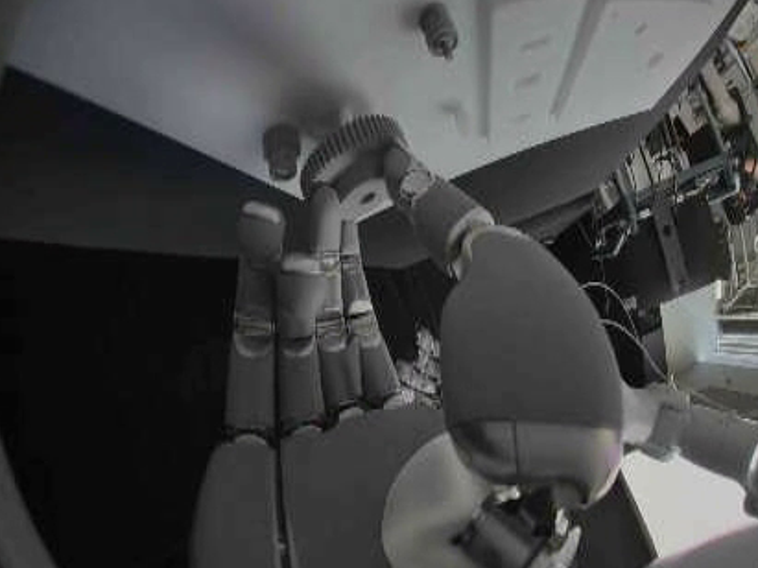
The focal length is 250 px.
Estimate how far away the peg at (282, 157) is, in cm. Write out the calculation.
Actual span: about 2.7 cm
Opposite edges: (282, 124), (282, 179)
Span in pixels = 179 - 124 = 55 px
Depth = focal length * actual span / span in pixels = 250 * 2.7 / 55 = 12.3 cm
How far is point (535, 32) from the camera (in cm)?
9.9
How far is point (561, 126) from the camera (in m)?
0.203
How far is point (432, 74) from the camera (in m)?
0.125
